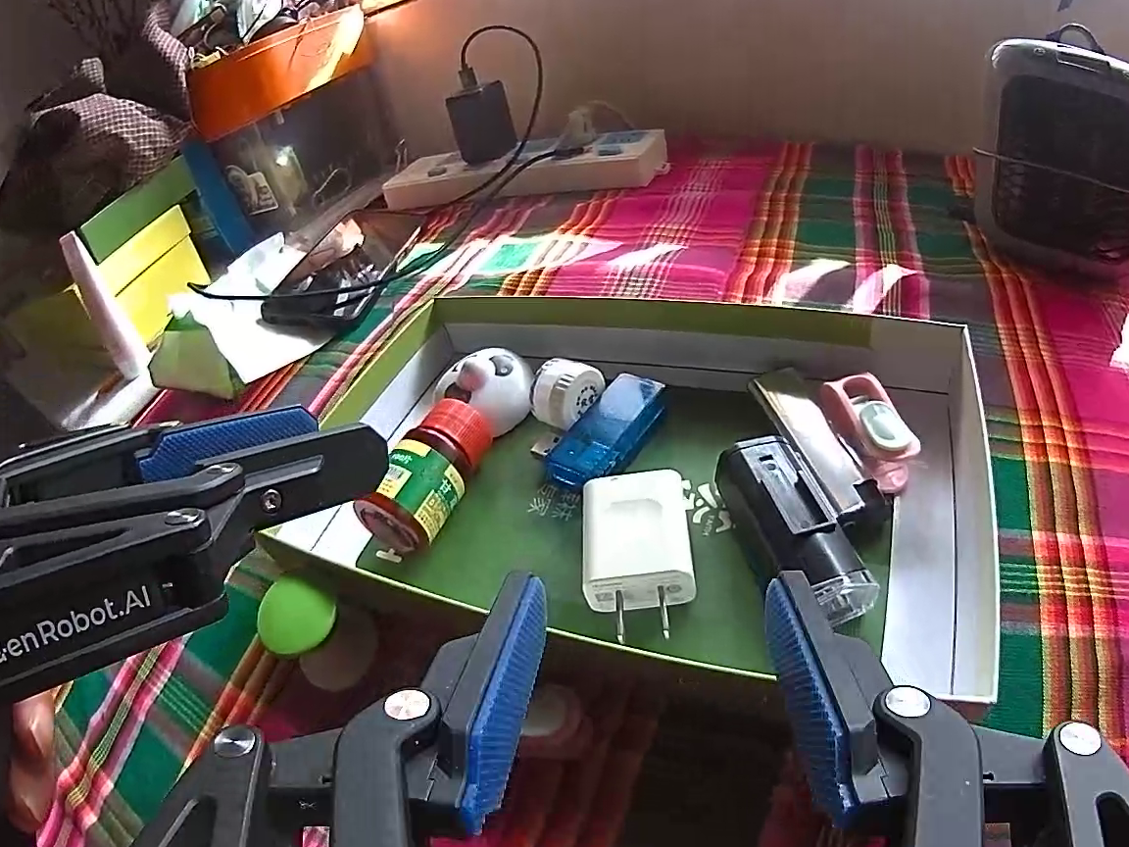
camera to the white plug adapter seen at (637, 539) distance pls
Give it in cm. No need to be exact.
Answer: The camera is 18 centimeters from the white plug adapter seen at (637, 539).
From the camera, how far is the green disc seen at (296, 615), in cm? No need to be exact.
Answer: That's 16 centimeters.
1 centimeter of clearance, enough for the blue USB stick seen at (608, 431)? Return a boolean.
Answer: False
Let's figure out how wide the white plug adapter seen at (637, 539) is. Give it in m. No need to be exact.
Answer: I'd put it at 0.03 meters.
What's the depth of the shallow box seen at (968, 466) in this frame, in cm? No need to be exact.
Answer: That's 18 centimeters.
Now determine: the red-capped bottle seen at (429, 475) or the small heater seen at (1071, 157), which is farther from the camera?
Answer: Probably the small heater.
